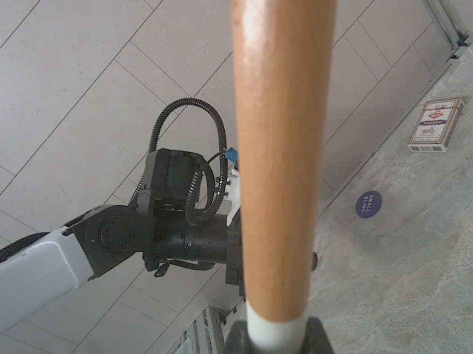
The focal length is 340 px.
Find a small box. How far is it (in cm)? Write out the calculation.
Pixel: (440, 112)
Endpoints: (425, 152), (445, 99)
Span in pixels = √((445 − 425)² + (152 − 99)²) = 57 px
Real span ≈ 9.5 cm
Depth = focal length × real span / span in pixels = 340 × 9.5 / 57 = 56.7 cm
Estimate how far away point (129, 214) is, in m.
0.40
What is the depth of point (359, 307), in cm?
47.2
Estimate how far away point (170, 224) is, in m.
0.43
